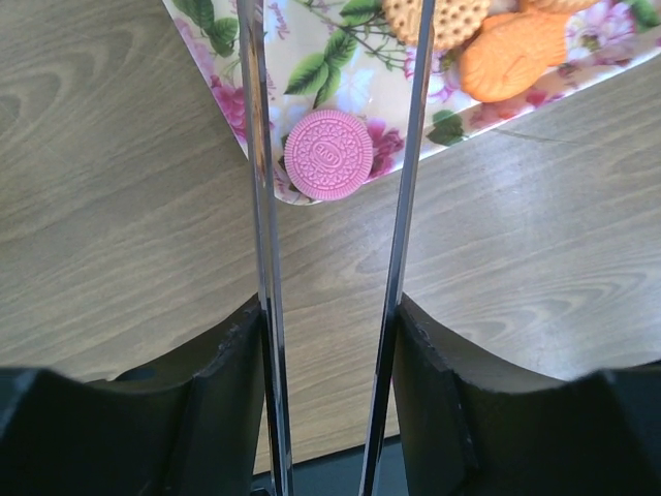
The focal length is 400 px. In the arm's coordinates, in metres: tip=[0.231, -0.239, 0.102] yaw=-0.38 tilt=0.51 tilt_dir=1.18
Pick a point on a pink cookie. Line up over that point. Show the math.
Pink cookie: at (328, 154)
Going straight down, the gripper lands at: (330, 224)
Offset right in the image ≈ 0.000 m
Offset up in the image ≈ 0.043 m
Image right, in the arm's axes = (cos(yaw), sin(yaw)) = (cos(-0.38), sin(-0.38)) = (0.929, -0.371)
Image up, in the arm's axes = (-sin(yaw), cos(yaw)) = (0.371, 0.929)
Move = offset right * image right + offset up * image up = 0.000 * (0.929, -0.371) + 0.043 * (0.371, 0.929) = (0.016, 0.040) m
New position = tip + move = (0.231, -0.239) + (0.016, 0.040) = (0.247, -0.199) m
Distance to move = sqrt(0.016^2 + 0.040^2) = 0.043 m
Lined up before the move (within 0.02 m)? 0.043 >= 0.02, so no
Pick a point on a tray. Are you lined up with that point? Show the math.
Tray: at (336, 56)
Going straight down, the gripper lands at: (330, 224)
Offset right in the image ≈ 0.004 m
Offset up in the image ≈ 0.088 m
Image right, in the arm's axes = (cos(yaw), sin(yaw)) = (cos(-0.38), sin(-0.38)) = (0.929, -0.371)
Image up, in the arm's axes = (-sin(yaw), cos(yaw)) = (0.371, 0.929)
Move = offset right * image right + offset up * image up = 0.004 * (0.929, -0.371) + 0.088 * (0.371, 0.929) = (0.036, 0.080) m
New position = tip + move = (0.231, -0.239) + (0.036, 0.080) = (0.267, -0.159) m
Distance to move = sqrt(0.036^2 + 0.080^2) = 0.088 m
Lined up (within 0.02 m)? 0.088 >= 0.02, so no
